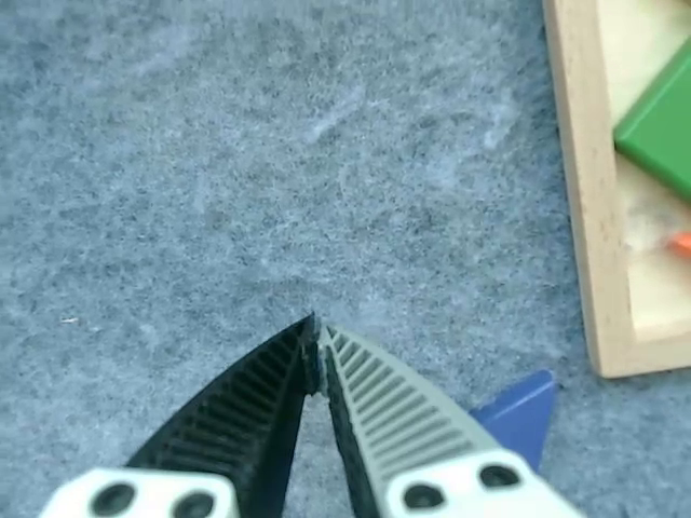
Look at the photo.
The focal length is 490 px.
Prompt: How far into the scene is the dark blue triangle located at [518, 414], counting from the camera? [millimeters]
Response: 135 millimeters.

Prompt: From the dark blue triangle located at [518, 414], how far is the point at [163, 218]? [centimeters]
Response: 11.5 centimeters.

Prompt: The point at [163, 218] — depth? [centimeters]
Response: 14.1 centimeters.

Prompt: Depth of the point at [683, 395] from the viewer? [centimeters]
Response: 13.9 centimeters.

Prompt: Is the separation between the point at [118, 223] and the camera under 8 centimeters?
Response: No.

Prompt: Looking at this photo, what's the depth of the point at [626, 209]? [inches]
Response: 5.0 inches.

